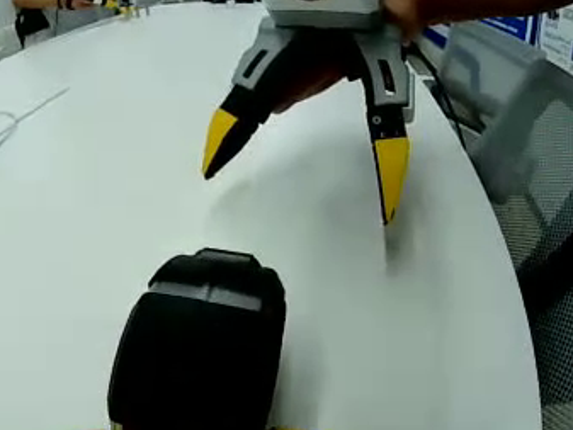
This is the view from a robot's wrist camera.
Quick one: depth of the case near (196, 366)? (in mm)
It's roughly 80 millimetres from the lens.
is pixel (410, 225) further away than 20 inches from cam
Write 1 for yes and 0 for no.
0
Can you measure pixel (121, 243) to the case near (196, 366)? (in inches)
I'd say 6.5 inches.
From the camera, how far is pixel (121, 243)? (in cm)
I'd say 22.0 centimetres.
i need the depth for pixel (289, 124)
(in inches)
About 14.9 inches from the camera.
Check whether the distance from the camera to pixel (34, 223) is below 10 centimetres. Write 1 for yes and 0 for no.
0
